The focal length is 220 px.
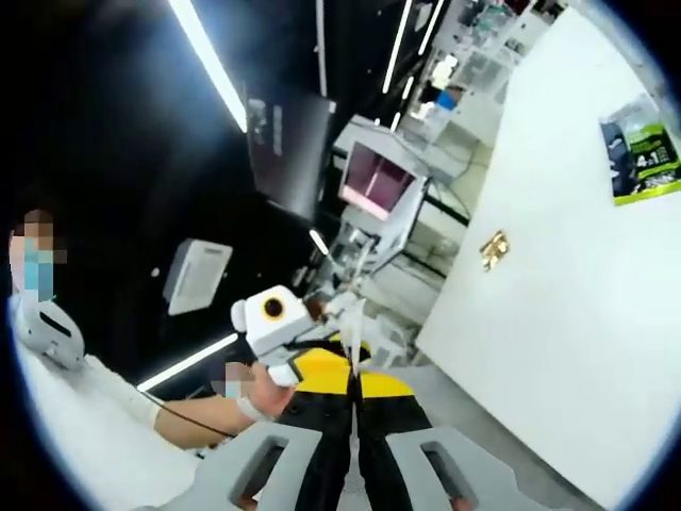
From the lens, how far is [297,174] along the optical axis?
2.513 feet

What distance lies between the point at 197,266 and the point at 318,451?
104.10 inches

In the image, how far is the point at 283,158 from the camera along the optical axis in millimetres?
718

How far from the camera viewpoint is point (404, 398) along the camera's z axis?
79 millimetres

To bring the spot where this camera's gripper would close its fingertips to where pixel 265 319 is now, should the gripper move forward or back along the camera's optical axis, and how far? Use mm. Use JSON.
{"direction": "forward", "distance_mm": 103}

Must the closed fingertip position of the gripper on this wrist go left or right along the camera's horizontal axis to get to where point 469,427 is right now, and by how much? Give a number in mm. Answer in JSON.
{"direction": "right", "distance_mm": 123}

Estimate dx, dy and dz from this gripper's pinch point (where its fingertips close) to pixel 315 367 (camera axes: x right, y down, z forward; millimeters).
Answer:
(-39, 18, 22)

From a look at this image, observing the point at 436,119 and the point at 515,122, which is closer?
the point at 515,122

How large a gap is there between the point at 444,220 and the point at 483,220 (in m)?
1.699

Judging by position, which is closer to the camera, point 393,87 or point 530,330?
point 530,330

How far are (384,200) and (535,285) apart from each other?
0.655 meters

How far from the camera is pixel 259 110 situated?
0.551m

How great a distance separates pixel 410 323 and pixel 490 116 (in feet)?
8.120

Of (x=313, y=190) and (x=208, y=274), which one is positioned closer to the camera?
(x=313, y=190)

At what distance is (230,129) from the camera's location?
1766 millimetres

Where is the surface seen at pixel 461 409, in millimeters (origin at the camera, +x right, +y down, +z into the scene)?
(136, 182, 221)

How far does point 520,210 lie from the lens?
0.296 m

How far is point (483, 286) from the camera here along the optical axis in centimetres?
32.4

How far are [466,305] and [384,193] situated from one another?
20.78 inches

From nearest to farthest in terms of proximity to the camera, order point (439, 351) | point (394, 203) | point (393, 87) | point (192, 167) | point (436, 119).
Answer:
1. point (439, 351)
2. point (394, 203)
3. point (192, 167)
4. point (436, 119)
5. point (393, 87)

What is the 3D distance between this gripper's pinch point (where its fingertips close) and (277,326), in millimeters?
143

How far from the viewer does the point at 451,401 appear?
0.246 m

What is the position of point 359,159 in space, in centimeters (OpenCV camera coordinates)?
(1.5, -34.6, 67.1)

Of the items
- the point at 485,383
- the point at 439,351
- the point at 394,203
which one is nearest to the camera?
the point at 485,383

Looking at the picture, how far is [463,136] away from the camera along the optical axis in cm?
277.4

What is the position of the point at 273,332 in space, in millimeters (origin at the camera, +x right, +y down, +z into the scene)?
(-88, 73, 229)

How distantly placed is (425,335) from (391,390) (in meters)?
0.389
